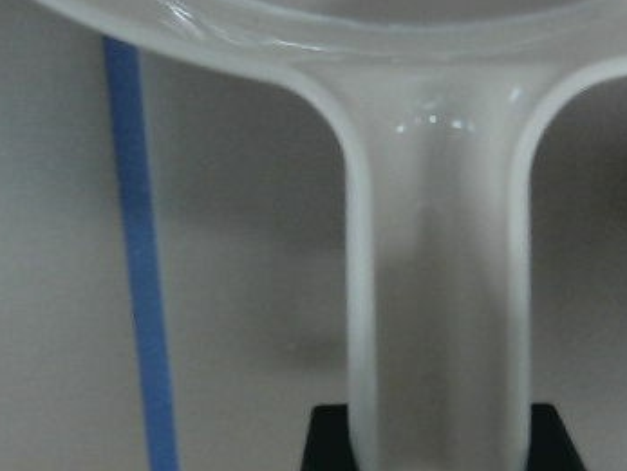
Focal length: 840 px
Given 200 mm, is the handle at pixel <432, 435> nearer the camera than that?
yes
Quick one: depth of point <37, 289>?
roughly 251 mm
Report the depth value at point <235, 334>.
roughly 246 mm
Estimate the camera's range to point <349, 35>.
roughly 183 mm
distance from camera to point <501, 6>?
roughly 184 mm
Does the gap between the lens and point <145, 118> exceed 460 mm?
no
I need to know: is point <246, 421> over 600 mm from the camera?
no
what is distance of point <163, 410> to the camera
roughly 253 mm
